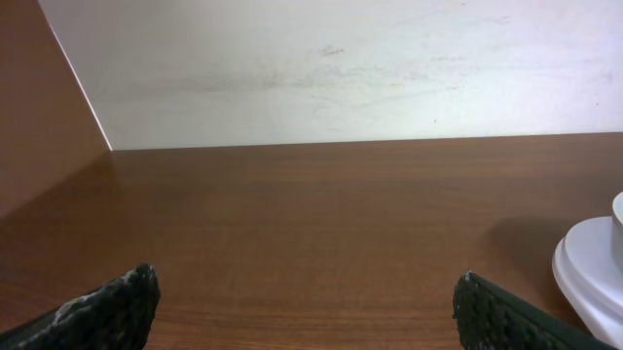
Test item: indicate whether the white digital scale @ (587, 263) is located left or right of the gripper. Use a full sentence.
In this image, the white digital scale @ (587, 263) sits on the gripper's right.
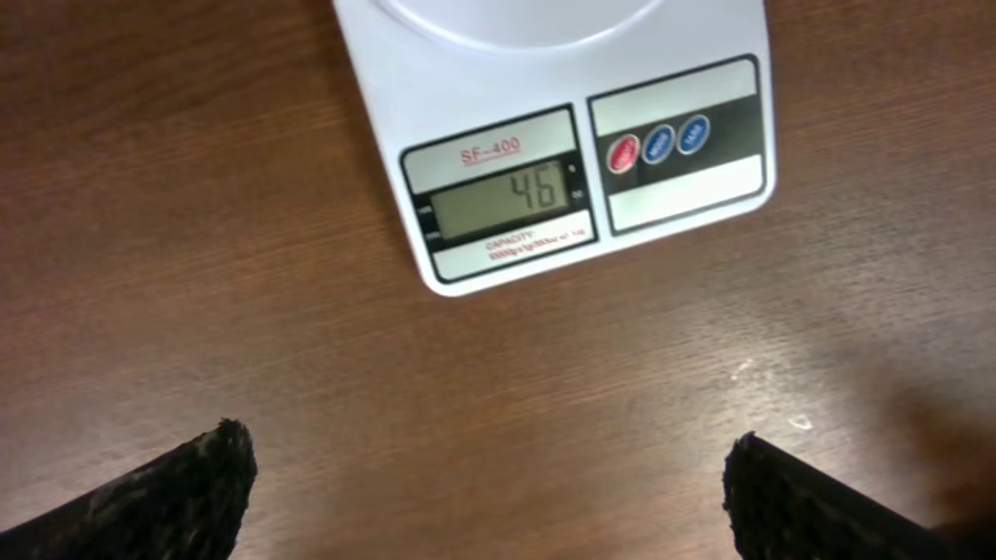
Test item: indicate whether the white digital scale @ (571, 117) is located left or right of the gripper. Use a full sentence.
In this image, the white digital scale @ (571, 117) sits on the gripper's right.
